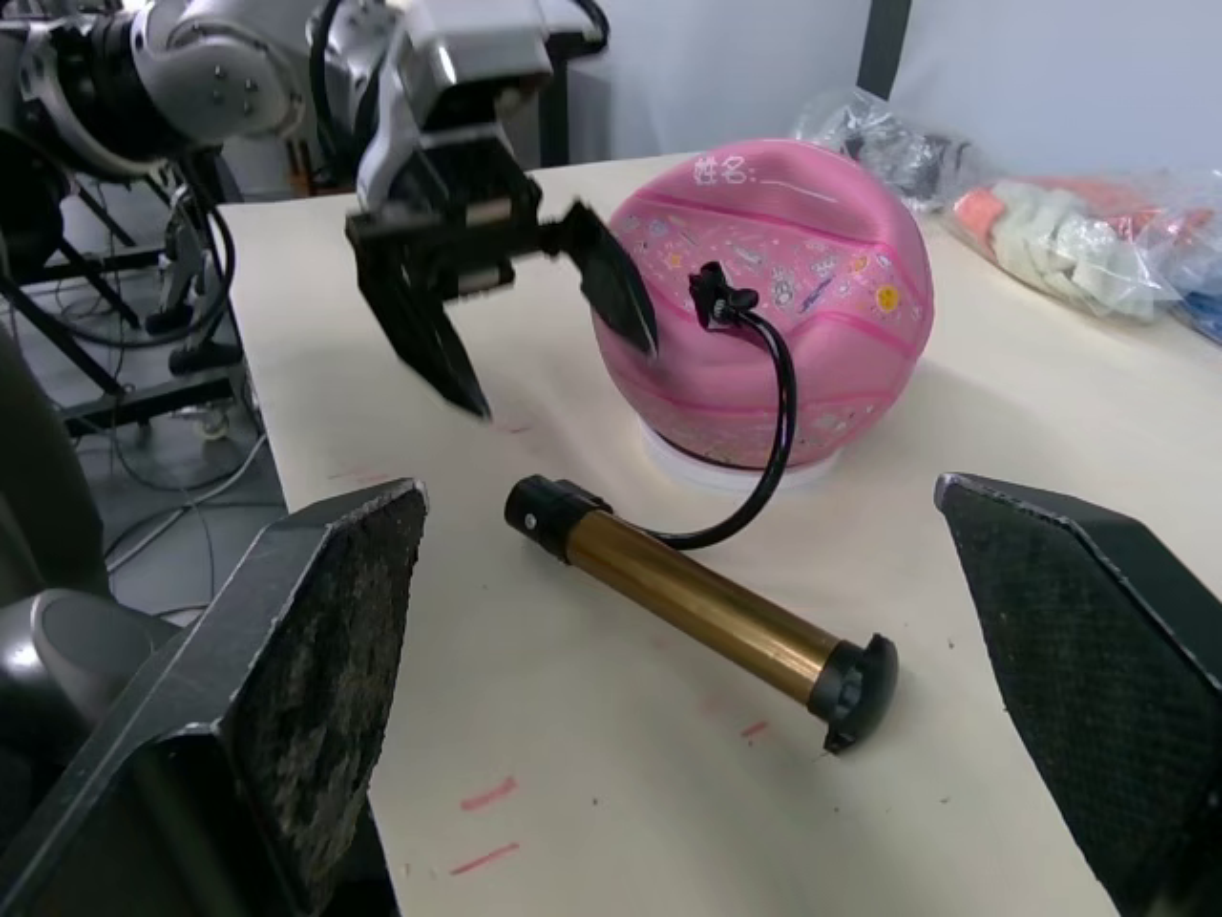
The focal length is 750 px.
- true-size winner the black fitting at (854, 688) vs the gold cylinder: the gold cylinder
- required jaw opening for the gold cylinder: 1.0 inches
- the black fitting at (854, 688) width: 1.0 inches
